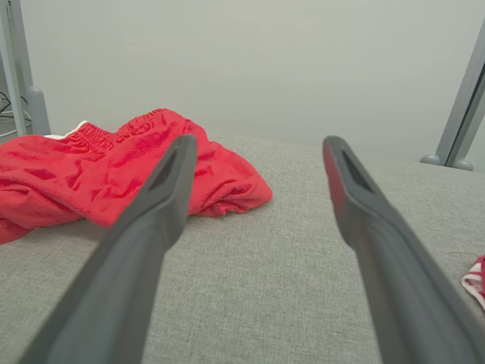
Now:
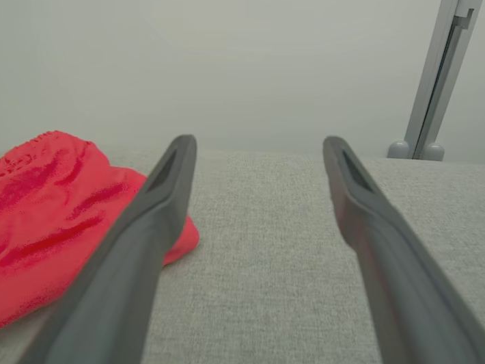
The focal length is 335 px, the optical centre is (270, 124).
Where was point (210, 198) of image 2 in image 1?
[276, 171]
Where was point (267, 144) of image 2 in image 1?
[308, 144]
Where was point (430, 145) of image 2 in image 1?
[461, 161]
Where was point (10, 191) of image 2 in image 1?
[139, 147]
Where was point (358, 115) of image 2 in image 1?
[395, 126]
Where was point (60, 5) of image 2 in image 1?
[146, 9]
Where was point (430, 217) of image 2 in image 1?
[452, 205]
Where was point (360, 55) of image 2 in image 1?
[401, 72]
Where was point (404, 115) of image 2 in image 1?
[438, 130]
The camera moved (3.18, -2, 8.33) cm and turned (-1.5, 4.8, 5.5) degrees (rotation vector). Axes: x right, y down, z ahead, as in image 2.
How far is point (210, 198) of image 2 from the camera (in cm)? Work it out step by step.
Same point in image 1: (276, 171)
Lens distortion: small
With the camera's turn undone = (276, 171) rotated by (1.5, -4.8, -5.5) degrees = (252, 163)
Parallax in x = 252 - 210 = 42 px
Pixels from centre = 252 - 270 = -18 px
Depth = (focal length × move right - pixels from centre × move ahead) / parallax = (335 × 3.18 - (-18) × 8.33) / 42 = (1065.3 - (-149.94)) / 42 = 1215.24 / 42 = 28.9 cm
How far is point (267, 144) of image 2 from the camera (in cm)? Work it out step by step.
Same point in image 1: (308, 144)
Lens distortion: small
With the camera's turn undone = (308, 144) rotated by (1.5, -4.8, -5.5) degrees = (281, 133)
Parallax in x = 281 - 267 = 14 px
Pixels from centre = 281 - 270 = 11 px
Depth = (focal length × move right - pixels from centre × move ahead) / parallax = (335 × 3.18 - 11 × 8.33) / 14 = (1065.3 - 91.63) / 14 = 973.67 / 14 = 69.5 cm
